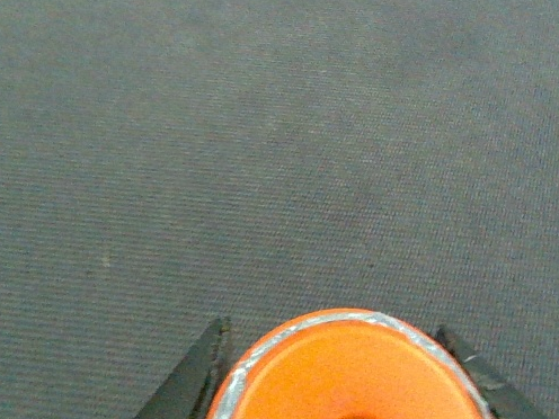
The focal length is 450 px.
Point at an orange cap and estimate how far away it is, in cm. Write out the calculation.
Pixel: (344, 386)
Edge pixels: (221, 387), (475, 387)
Span in pixels = 475 - 221 = 254 px
Physical span: about 4.0 cm
Depth = focal length * physical span / span in pixels = 450 * 4.0 / 254 = 7.1 cm
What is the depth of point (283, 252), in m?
0.177
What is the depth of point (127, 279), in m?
0.170
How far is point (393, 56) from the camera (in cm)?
24.8
